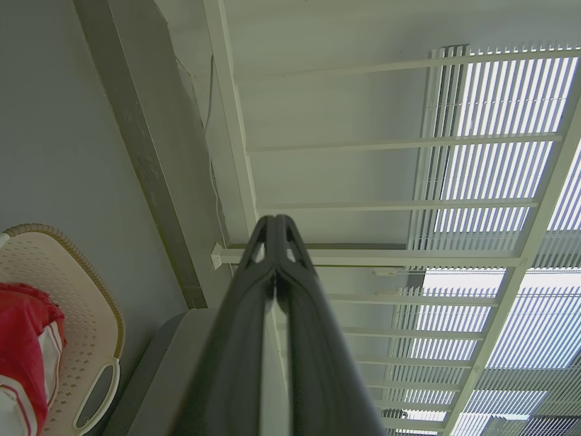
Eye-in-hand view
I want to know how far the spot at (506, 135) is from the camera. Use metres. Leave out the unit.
0.776
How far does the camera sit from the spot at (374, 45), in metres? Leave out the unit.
0.813
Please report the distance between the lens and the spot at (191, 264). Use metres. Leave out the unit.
0.885
